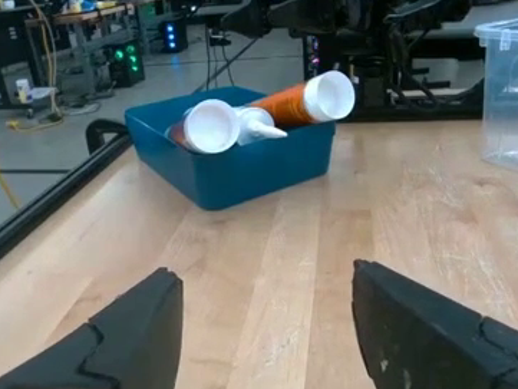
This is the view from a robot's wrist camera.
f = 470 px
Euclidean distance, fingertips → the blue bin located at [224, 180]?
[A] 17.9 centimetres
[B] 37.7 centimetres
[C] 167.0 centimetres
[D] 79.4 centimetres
[B]
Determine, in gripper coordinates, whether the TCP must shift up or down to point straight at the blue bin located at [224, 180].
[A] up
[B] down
[B]
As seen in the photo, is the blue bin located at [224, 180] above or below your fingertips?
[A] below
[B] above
[B]
